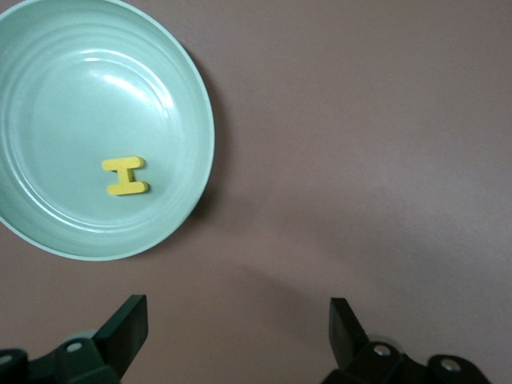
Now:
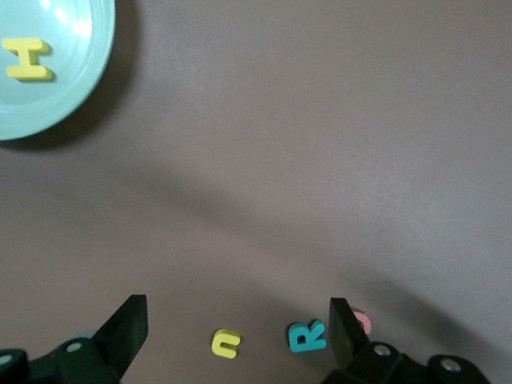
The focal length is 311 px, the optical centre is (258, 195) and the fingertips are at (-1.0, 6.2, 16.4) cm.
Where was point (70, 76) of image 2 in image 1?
[165, 185]
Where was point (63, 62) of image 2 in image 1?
[157, 173]
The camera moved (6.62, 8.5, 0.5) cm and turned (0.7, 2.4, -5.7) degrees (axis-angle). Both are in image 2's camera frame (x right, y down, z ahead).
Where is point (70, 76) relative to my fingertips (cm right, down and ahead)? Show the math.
Same point in image 1: (165, 185)
Lens distortion: small
With the camera's turn undone = (165, 185) rotated by (-0.7, -2.4, 5.7) degrees = (152, 179)
Parallax in y = 179 - 76 = 103 px
Pixels from centre = 179 - 195 = -16 px
Depth = (focal length · move down - pixels from centre · move ahead) / parallax = (311 · 8.5 - (-16) · 0.5) / 103 = (2643.5 - (-8)) / 103 = 2651.5 / 103 = 25.7 cm
Right of the camera ≈ -15.8 cm
Down from the camera ≈ -10.0 cm
From the fingertips = (right, down, depth) - fingertips = (-15.8, -10.0, 25.7) - (-1.0, 6.2, 16.4) = (-14.8, -16.2, 9.3) cm
Is that point where the fingertips would close? no
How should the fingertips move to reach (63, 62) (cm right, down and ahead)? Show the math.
Same point in image 1: (157, 173)
Lens distortion: small
With the camera's turn undone = (157, 173) rotated by (-0.7, -2.4, 5.7) degrees = (145, 166)
Parallax in y = 166 - 62 = 104 px
Pixels from centre = 166 - 195 = -29 px
Depth = (focal length · move down - pixels from centre · move ahead) / parallax = (311 · 8.5 - (-29) · 0.5) / 104 = (2643.5 - (-14.5)) / 104 = 2658 / 104 = 25.6 cm
Right of the camera ≈ -16.3 cm
Down from the camera ≈ -11.0 cm
From the fingertips = (right, down, depth) - fingertips = (-16.3, -11.0, 25.6) - (-1.0, 6.2, 16.4) = (-15.3, -17.2, 9.2) cm
Is that point where the fingertips would close? no
